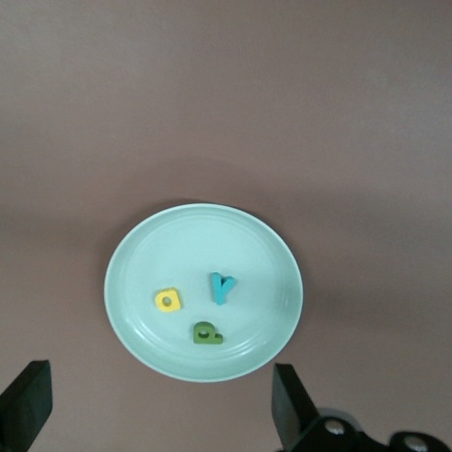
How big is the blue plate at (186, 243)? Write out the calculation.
Physical size ~ 19.7 cm
Edges: (105, 293), (301, 293)
Size in pixels = 301 - 105 = 196 px
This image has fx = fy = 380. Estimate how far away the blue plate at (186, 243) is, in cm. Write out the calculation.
Distance from the camera = focal length * physical size / size in pixels = 380 * 19.7 / 196 = 38.2 cm
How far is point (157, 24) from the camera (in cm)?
32.9
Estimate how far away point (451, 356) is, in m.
0.406
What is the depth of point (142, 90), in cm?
34.6
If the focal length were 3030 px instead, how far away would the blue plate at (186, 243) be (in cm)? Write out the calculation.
Distance from the camera = focal length * physical size / size in pixels = 3030 * 19.7 / 196 = 304.5 cm
